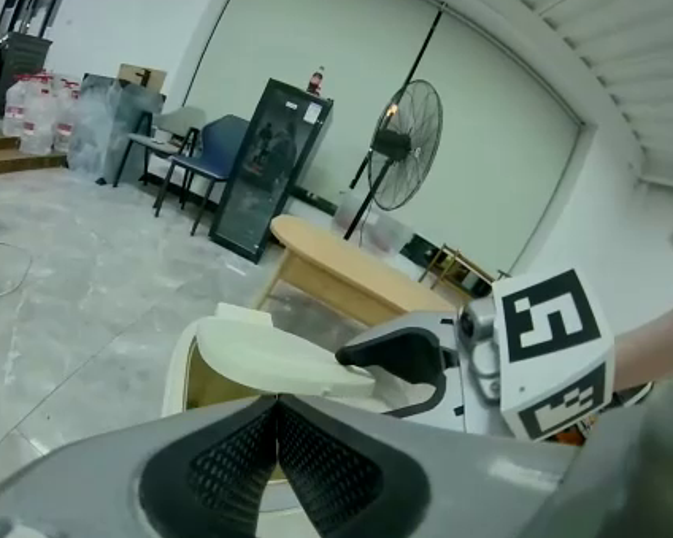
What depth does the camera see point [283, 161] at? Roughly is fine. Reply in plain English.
The z-distance from the camera to point [283, 161] is 1.3 metres.

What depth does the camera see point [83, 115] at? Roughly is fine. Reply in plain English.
The z-distance from the camera to point [83, 115] is 1.0 metres.

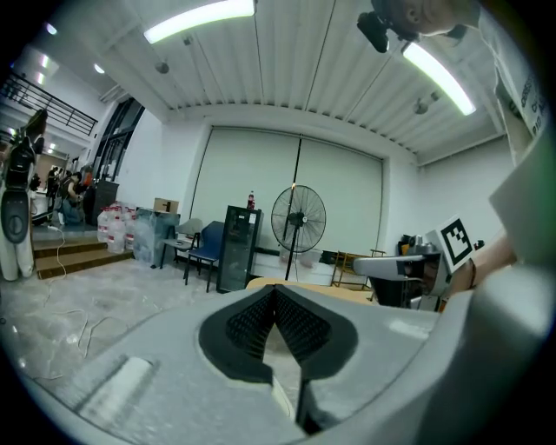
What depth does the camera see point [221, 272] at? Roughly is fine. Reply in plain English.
The z-distance from the camera to point [221, 272] is 1.4 metres.

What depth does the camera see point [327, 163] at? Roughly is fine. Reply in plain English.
The z-distance from the camera to point [327, 163] is 2.2 metres.

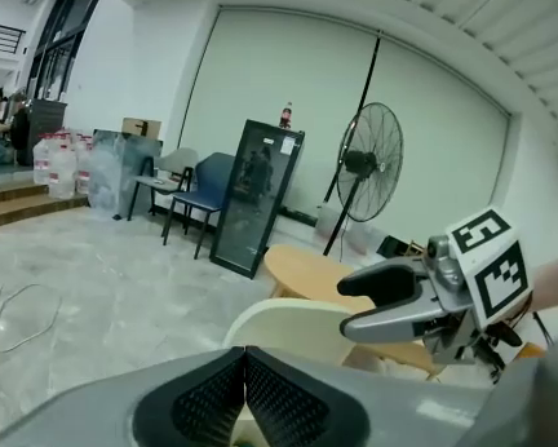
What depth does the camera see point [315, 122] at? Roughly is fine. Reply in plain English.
The z-distance from the camera to point [315, 122] is 1.8 metres.

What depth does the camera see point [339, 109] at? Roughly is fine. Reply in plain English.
The z-distance from the camera to point [339, 109] is 1.8 metres.

